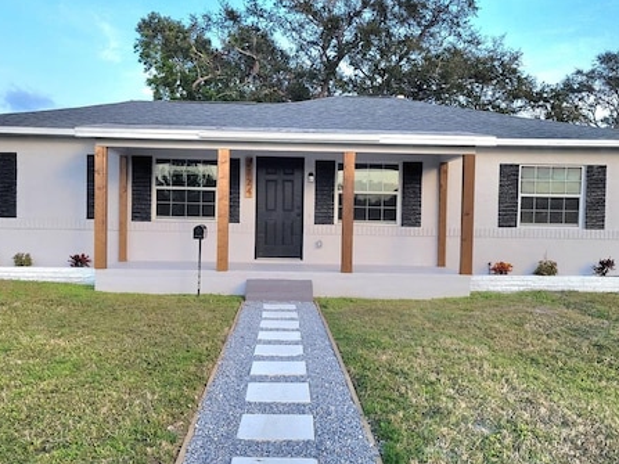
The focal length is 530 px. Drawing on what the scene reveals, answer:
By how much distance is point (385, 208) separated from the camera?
1016cm

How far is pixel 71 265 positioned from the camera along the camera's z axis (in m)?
9.74

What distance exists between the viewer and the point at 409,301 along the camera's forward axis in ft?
27.3

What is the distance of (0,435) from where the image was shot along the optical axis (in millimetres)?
3010

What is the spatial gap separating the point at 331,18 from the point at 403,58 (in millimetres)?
3613

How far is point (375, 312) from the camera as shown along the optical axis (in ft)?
23.7

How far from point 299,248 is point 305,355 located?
5176mm

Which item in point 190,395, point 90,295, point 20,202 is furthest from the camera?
point 20,202

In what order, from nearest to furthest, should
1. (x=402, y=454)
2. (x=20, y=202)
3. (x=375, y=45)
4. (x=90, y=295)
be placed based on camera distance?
1. (x=402, y=454)
2. (x=90, y=295)
3. (x=20, y=202)
4. (x=375, y=45)

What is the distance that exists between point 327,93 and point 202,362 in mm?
19778

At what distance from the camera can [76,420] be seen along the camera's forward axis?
326 cm

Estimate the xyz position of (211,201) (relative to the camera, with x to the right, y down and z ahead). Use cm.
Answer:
(-189, -58, 1000)

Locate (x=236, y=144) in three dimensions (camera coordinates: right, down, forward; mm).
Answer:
(-1183, -1401, 8403)

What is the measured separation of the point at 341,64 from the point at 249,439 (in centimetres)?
2228

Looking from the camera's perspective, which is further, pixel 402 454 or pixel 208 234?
pixel 208 234

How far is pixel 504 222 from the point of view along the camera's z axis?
10.1m

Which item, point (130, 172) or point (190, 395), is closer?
point (190, 395)

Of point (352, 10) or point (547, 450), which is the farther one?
point (352, 10)

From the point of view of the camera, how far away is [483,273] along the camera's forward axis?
10177mm

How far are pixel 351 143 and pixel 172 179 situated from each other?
364cm

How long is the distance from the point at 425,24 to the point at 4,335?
74.5 ft

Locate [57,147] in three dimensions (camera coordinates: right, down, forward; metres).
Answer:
(-4.72, -1.58, 9.67)

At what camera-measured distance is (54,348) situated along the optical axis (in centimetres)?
489
